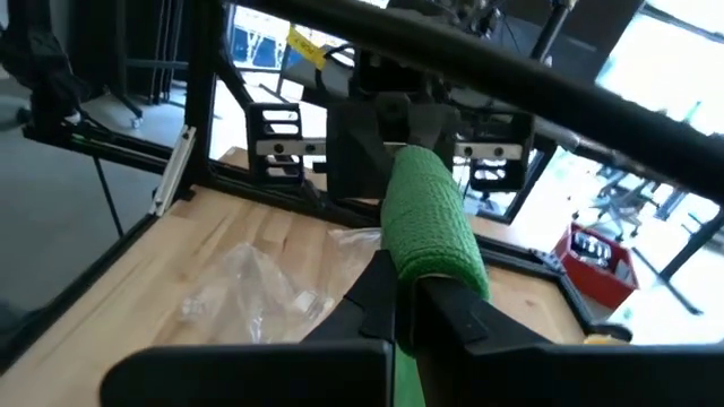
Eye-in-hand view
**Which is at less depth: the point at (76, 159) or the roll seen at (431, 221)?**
The roll seen at (431, 221).

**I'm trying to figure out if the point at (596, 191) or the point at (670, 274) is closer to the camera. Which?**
The point at (670, 274).

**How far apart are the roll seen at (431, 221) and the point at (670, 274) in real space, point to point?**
143.2 in.

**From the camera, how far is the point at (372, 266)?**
3.7 in.

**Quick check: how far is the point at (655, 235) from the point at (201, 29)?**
157.6 in.

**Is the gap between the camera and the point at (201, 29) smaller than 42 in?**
Yes.

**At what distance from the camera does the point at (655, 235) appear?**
129.4 in.

